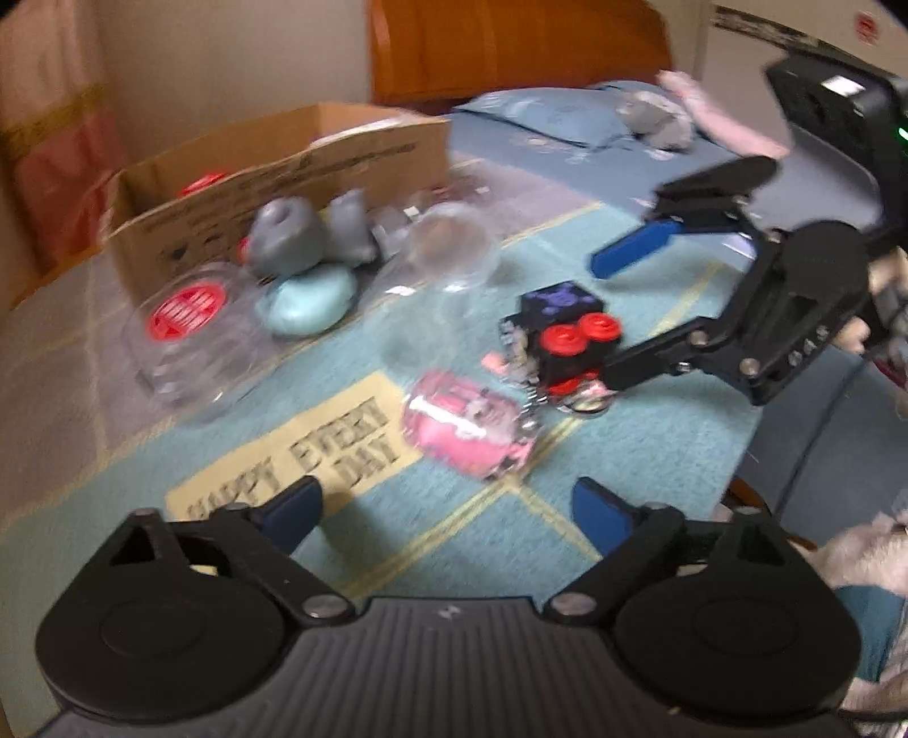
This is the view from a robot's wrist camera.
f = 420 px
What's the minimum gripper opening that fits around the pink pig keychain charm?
Around 33 millimetres, I'd say.
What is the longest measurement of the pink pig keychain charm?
It's 51 millimetres long.
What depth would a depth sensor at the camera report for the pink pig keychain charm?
That's 151 millimetres.
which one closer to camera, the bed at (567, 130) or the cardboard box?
The cardboard box is closer to the camera.
